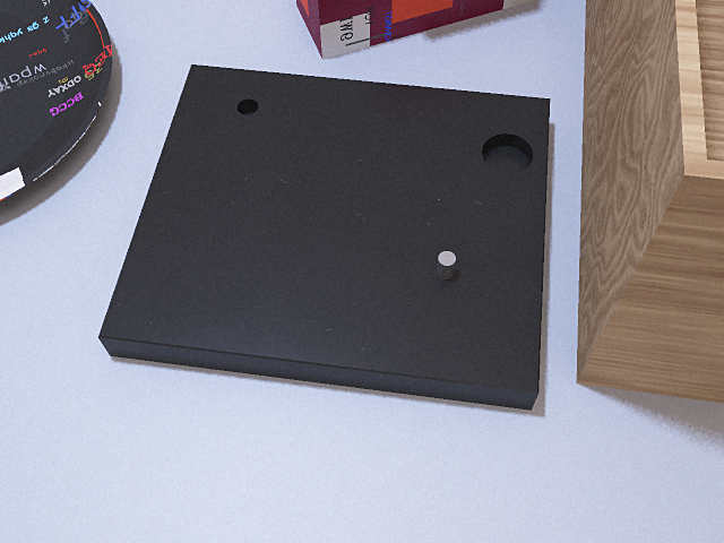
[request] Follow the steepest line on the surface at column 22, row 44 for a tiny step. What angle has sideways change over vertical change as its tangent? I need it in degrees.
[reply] 90 deg
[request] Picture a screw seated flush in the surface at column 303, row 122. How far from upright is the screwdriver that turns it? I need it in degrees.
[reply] 0 deg
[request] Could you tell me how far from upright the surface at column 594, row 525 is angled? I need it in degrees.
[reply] 90 deg
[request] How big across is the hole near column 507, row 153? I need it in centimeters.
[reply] 1.7 cm
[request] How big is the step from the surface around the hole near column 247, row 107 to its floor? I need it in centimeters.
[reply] 0.7 cm
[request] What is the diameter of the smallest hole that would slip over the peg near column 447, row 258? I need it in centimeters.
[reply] 0.5 cm
